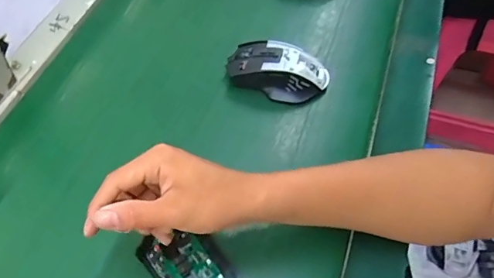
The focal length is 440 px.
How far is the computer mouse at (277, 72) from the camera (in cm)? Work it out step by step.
Edge pixels: (230, 55), (325, 91)
Physical size: about 12.0 cm
Apparent size = sqrt((325 - 230)^2 + (91 - 55)^2) = 102 px
Distance from the camera = focal length * physical size / apparent size = 440 * 12.0 / 102 = 51.8 cm
